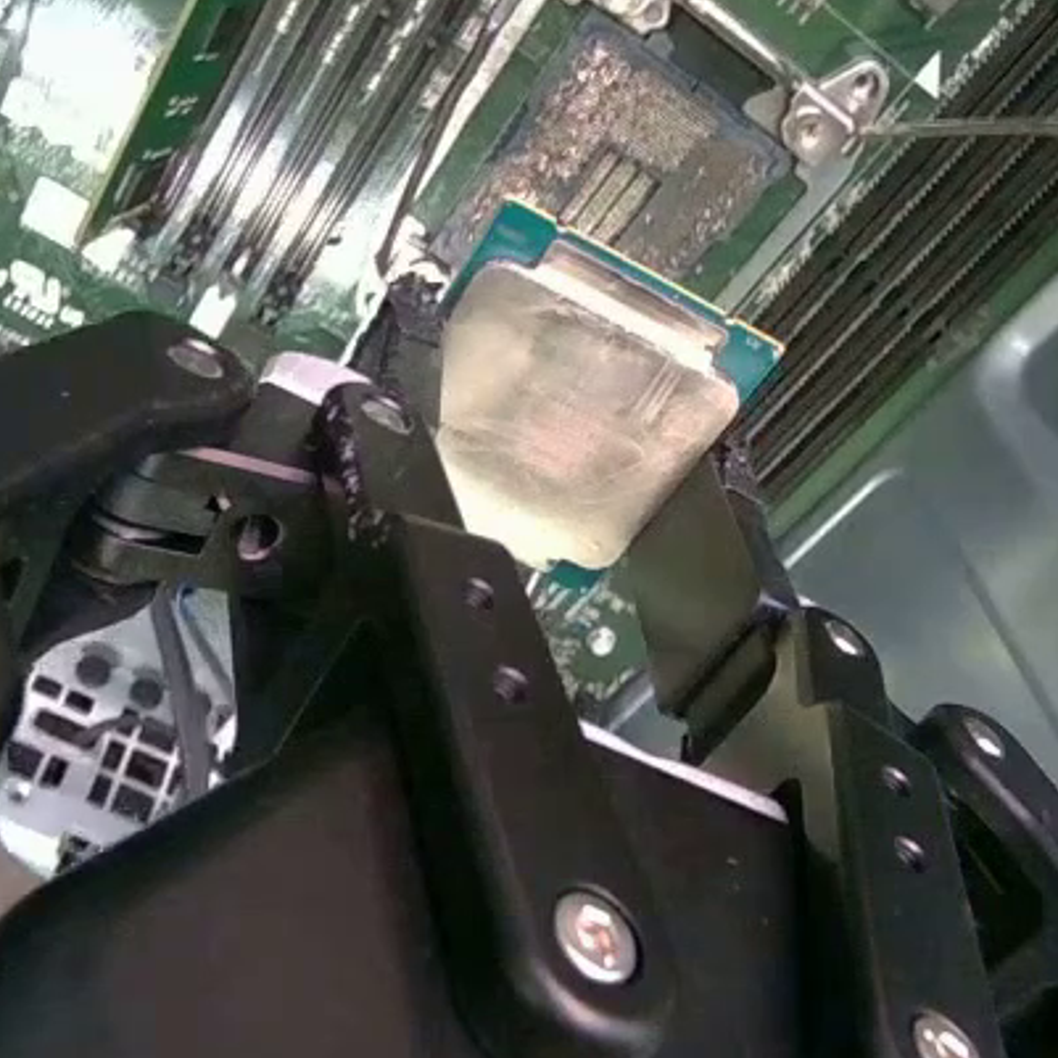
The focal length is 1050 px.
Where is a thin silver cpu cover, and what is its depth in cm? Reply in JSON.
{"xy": [584, 389], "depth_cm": 14.3}
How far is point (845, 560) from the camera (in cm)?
24.5
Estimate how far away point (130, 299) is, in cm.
23.4
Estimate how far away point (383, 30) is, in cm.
19.8
